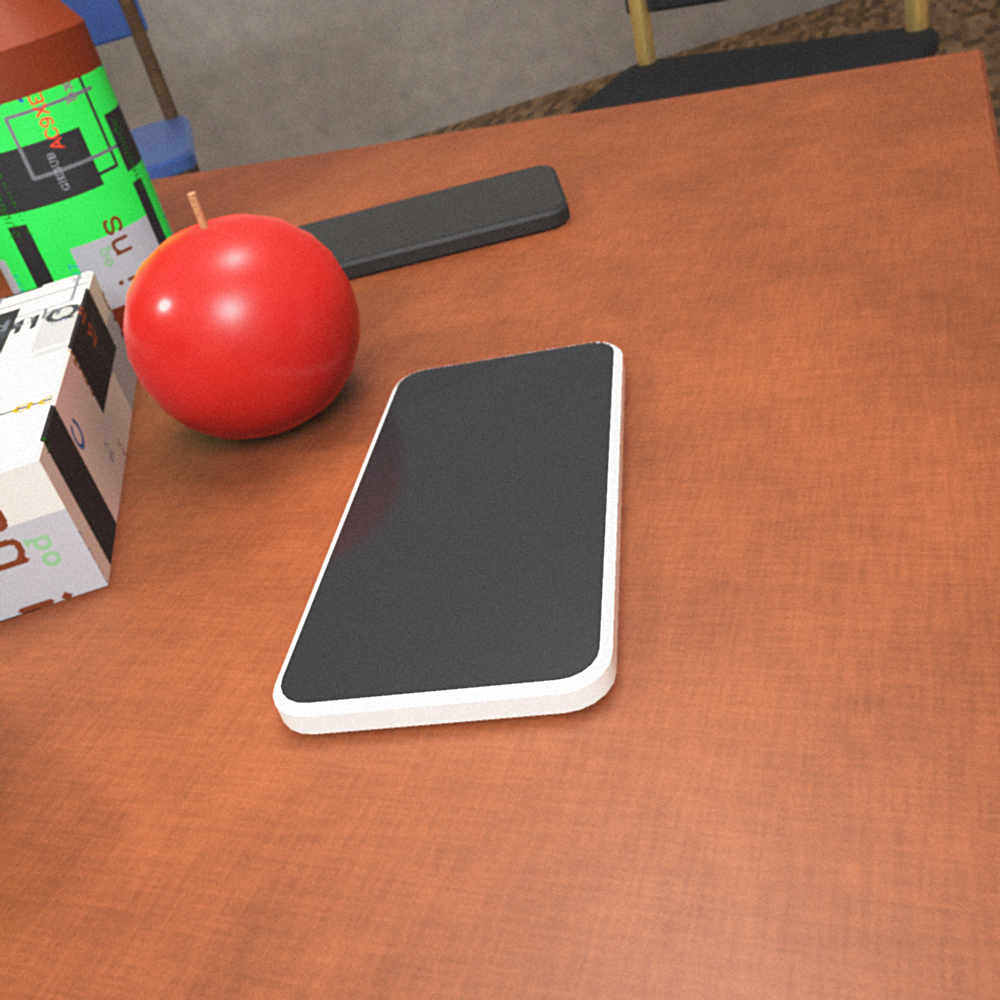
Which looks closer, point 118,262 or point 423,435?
point 423,435

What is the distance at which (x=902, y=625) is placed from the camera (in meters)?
0.200

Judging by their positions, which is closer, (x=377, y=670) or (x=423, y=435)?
(x=377, y=670)

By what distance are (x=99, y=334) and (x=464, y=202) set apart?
0.171m

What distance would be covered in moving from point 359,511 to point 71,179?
222 mm

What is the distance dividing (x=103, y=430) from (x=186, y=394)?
0.142 ft

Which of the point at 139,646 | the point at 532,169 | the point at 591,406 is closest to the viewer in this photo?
the point at 139,646

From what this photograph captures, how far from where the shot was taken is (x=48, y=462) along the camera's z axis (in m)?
0.263

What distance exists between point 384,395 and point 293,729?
146 millimetres

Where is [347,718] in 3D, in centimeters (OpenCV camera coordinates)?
(-3.0, 4.3, 20.7)

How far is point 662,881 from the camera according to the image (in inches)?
6.55

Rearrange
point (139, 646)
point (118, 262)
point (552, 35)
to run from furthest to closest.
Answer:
point (552, 35), point (118, 262), point (139, 646)

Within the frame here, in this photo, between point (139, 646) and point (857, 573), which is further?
point (139, 646)

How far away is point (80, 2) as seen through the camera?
78.15 inches

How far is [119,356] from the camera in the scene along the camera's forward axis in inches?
14.90

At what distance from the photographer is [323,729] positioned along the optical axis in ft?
0.688

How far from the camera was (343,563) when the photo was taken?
9.71 inches

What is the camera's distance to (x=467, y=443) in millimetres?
280

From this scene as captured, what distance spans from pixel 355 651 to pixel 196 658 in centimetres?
4.7

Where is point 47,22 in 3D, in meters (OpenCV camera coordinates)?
(-0.164, -0.173, 0.383)

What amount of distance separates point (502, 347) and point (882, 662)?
18.4 centimetres

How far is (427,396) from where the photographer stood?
12.16 inches

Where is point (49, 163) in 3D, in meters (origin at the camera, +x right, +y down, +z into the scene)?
(-0.168, -0.125, 0.393)
